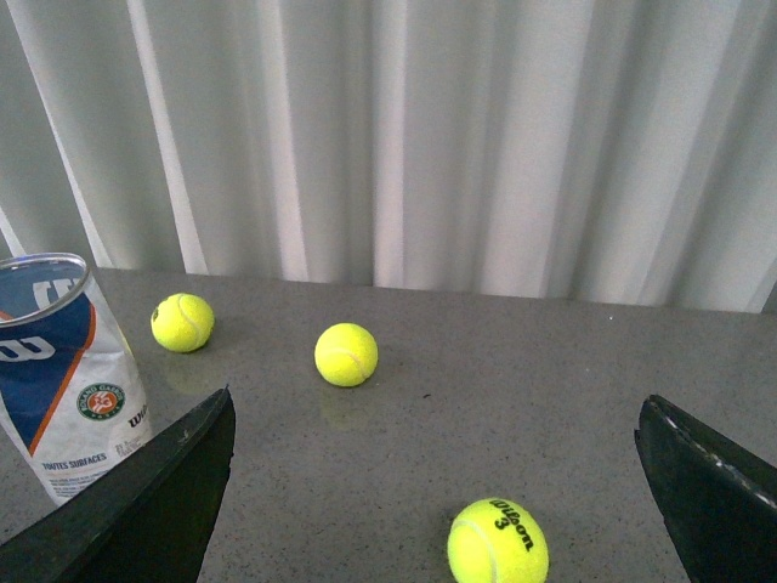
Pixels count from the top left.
Q1. Tell me if the can is further right than the fingers.
A1. no

Q2. How far must the end effector move forward until its tips are level with the can? Report lengths in mm. Tell me briefly.
A2. 151 millimeters ahead.

Q3. wrist cam says up or down from the gripper's centerline for the can? Tell me briefly.
A3. Looks like down.

